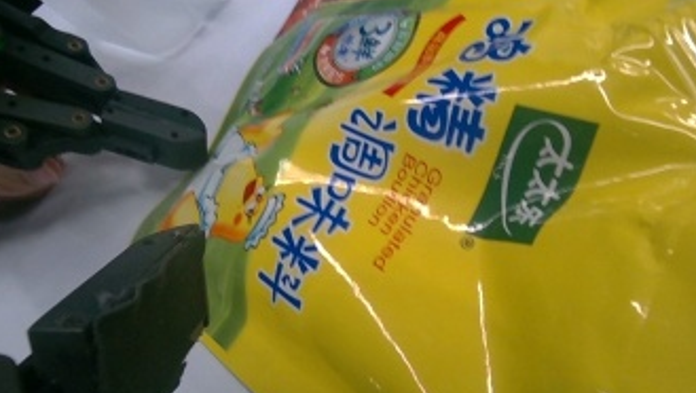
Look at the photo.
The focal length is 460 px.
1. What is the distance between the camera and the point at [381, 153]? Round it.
~5 inches
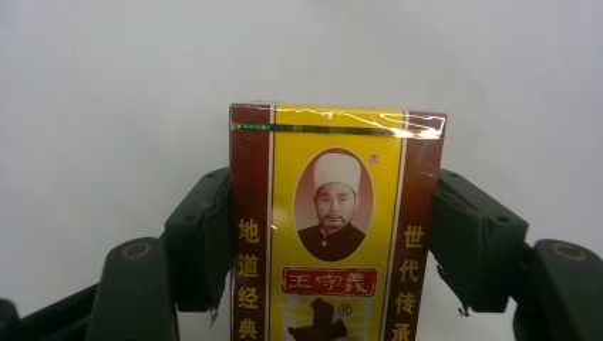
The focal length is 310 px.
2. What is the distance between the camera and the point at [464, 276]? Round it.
~3 inches
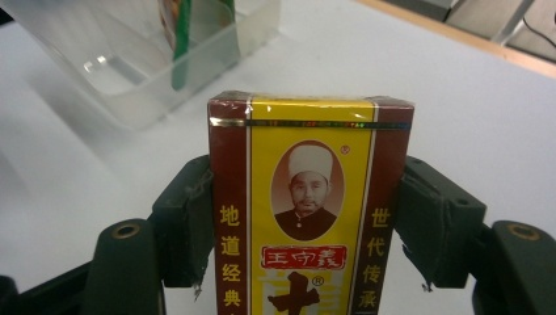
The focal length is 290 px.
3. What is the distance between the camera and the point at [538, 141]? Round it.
~10 inches
